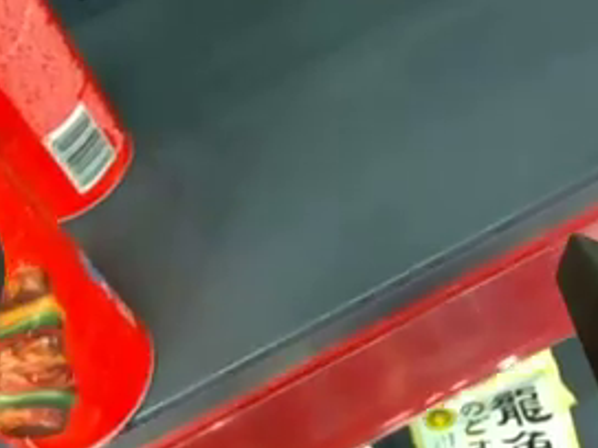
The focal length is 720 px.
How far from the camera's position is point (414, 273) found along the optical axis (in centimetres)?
24.6

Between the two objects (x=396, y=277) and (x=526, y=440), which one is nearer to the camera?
(x=396, y=277)

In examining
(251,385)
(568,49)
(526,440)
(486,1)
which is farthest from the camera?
(526,440)

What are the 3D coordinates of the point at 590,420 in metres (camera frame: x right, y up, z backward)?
(0.242, -0.166, -0.614)

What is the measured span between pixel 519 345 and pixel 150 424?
13.2 centimetres

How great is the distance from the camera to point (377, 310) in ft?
0.804

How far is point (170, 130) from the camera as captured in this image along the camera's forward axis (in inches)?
13.62

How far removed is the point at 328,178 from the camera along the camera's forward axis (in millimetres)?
289

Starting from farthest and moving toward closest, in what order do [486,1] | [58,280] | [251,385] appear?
[486,1]
[251,385]
[58,280]

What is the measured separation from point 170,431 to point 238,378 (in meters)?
0.030

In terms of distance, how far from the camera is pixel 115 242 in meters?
0.306

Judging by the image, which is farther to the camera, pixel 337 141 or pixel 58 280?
pixel 337 141

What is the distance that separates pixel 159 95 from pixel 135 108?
1.4 cm

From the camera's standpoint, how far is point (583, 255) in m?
0.123

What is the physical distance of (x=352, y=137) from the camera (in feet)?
0.990

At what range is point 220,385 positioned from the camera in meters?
0.242

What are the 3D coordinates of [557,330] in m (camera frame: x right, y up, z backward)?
(0.090, -0.038, -0.261)

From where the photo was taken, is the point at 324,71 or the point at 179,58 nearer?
the point at 324,71

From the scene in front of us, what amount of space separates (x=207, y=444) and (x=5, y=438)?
68 mm

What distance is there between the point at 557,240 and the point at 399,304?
0.058 meters

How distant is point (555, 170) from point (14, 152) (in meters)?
0.213

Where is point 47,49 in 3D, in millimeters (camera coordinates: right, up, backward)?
(-104, 71, -295)

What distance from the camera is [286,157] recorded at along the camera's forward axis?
307mm
